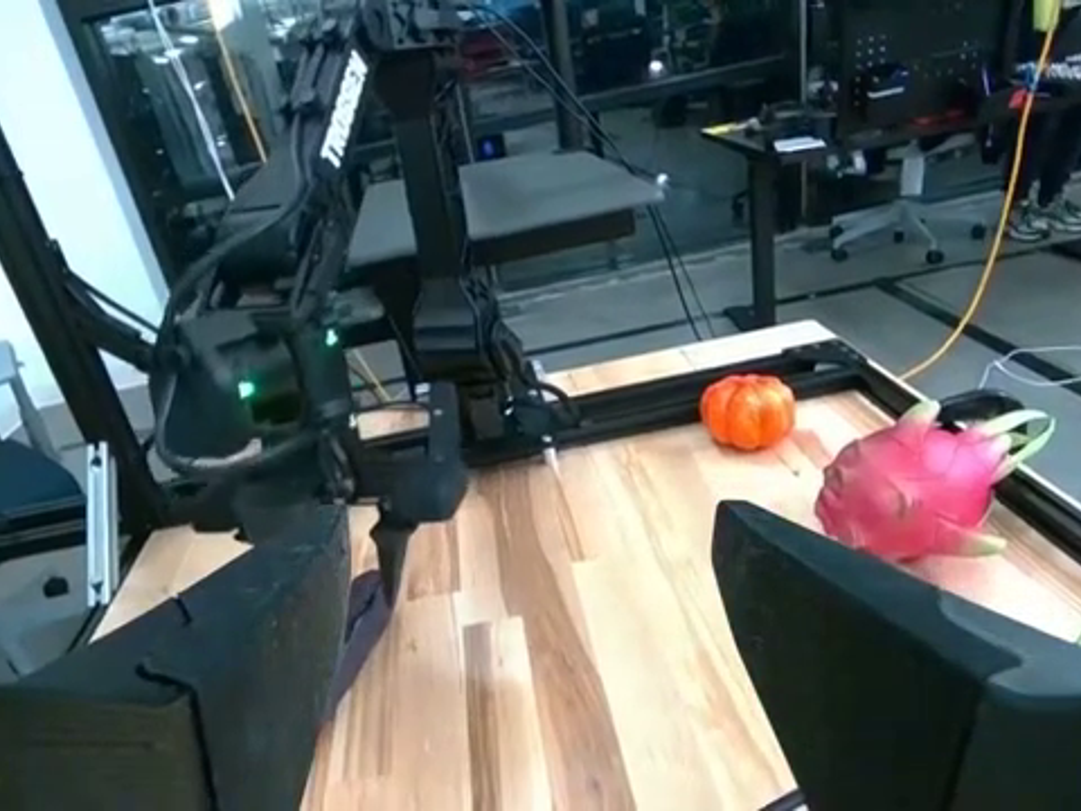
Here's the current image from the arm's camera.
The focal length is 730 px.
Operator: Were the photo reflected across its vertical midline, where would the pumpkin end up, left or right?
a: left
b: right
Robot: a
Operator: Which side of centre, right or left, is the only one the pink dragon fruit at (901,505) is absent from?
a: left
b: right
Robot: a
